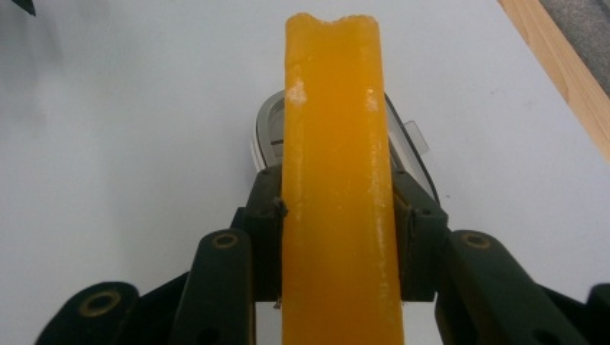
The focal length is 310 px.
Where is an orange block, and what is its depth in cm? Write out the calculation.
Position in the image: (340, 273)
Opposite edges: (282, 179), (390, 179)
Size in pixels = 390 − 282 = 108 px
True size ≈ 2.9 cm
Distance = focal length × true size / size in pixels = 310 × 2.9 / 108 = 8.3 cm
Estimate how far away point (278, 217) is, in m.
0.078
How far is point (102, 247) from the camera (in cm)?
20.8
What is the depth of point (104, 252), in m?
0.207
